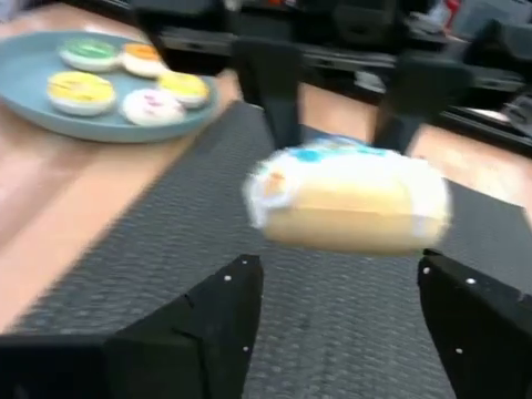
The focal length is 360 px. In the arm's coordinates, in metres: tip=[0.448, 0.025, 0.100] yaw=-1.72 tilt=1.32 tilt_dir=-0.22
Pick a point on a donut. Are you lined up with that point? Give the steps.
Donut: pixel (349, 200)
Going straight down, the gripper lands: below the image
Offset right in the image ~ -0.006 m
Offset up in the image ~ 0.003 m
Image right, in the arm's axes = (cos(yaw), sin(yaw)) = (cos(-1.72), sin(-1.72)) = (-0.149, -0.989)
Image up, in the arm's axes = (-sin(yaw), cos(yaw)) = (0.989, -0.149)
Move = offset right * image right + offset up * image up = -0.006 * (-0.149, -0.989) + 0.003 * (0.989, -0.149) = (0.004, 0.005) m
Goal = tip + move = (0.448, 0.025) + (0.004, 0.005) = (0.452, 0.030) m
Length of the move = sqrt(0.004**2 + 0.005**2) = 0.006 m
Lined up (within 0.02 m)? 0.006 < 0.02, so yes
